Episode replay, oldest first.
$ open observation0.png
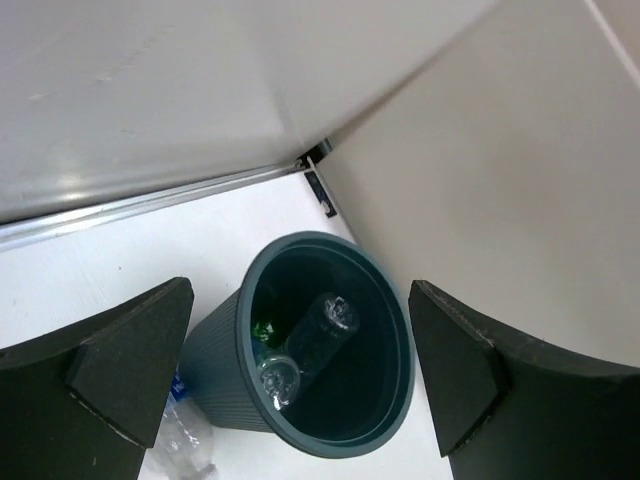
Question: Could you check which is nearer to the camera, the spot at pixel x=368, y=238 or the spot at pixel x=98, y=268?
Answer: The spot at pixel x=98, y=268

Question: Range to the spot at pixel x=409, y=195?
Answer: About 75.0 cm

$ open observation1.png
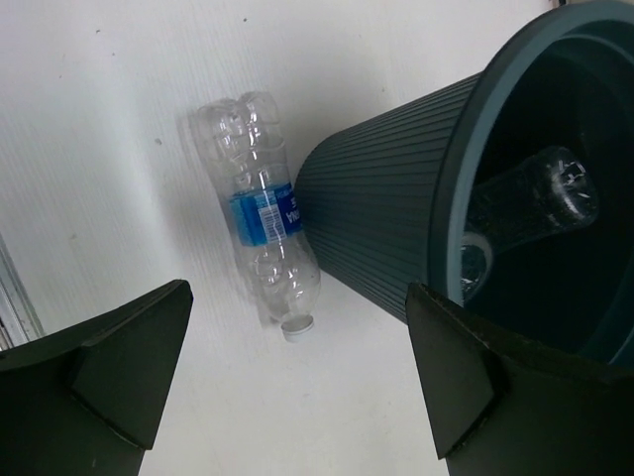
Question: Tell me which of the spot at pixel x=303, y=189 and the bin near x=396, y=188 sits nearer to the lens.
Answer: The bin near x=396, y=188

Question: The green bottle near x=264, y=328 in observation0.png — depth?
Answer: About 55.9 cm

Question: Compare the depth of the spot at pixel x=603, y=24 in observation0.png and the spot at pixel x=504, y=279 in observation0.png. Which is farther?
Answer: The spot at pixel x=504, y=279 in observation0.png

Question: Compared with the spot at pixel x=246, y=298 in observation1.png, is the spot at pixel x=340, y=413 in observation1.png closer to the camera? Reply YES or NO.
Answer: NO

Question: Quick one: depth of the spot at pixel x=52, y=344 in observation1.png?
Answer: About 8.3 cm

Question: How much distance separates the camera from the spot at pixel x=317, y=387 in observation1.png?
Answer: About 43.8 cm

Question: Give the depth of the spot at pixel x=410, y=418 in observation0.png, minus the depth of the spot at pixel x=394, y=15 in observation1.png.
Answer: 34.3 cm

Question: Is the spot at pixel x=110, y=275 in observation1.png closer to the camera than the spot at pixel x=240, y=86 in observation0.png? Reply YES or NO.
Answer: YES

